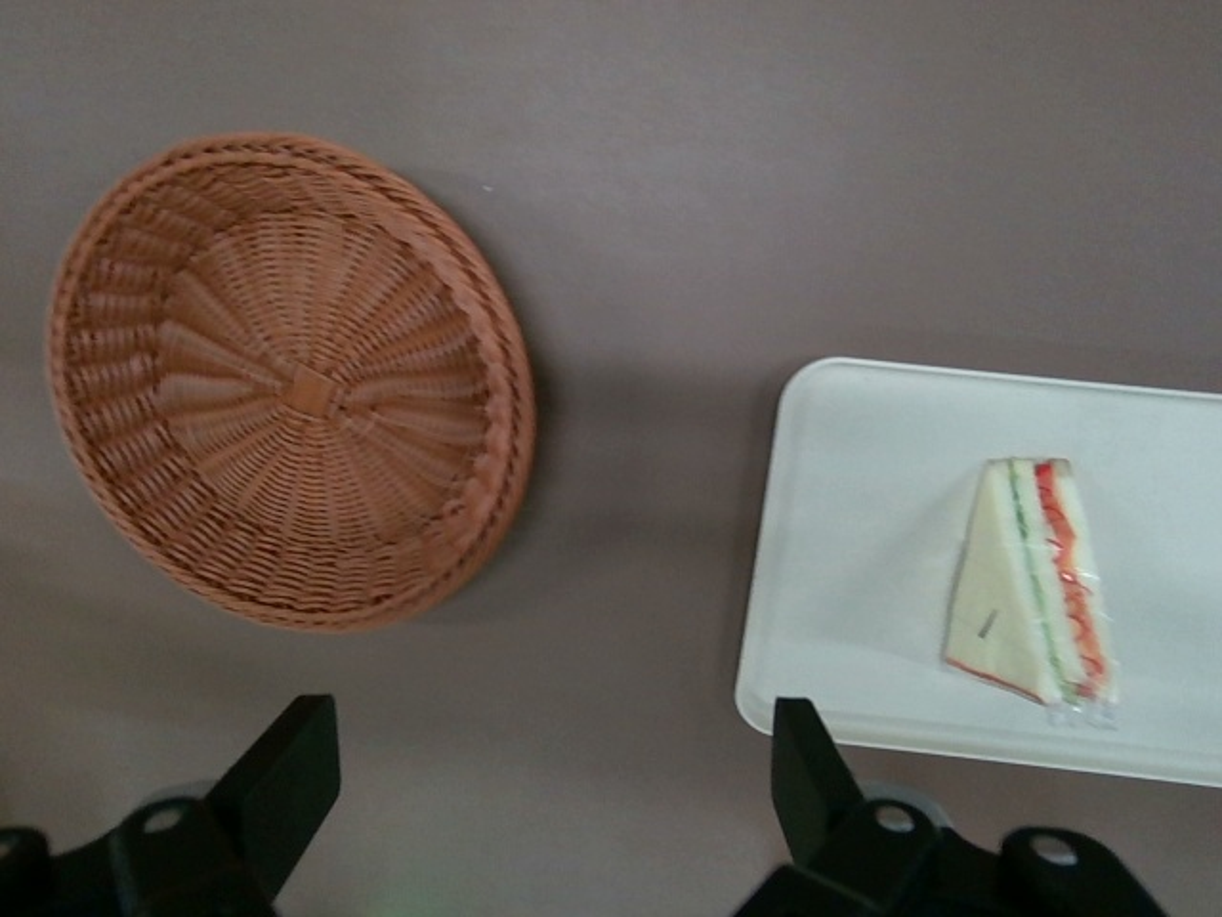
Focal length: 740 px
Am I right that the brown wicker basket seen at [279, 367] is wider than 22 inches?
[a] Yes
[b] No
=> [b] No
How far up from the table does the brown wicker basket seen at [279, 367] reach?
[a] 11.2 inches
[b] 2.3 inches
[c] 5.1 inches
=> [b] 2.3 inches
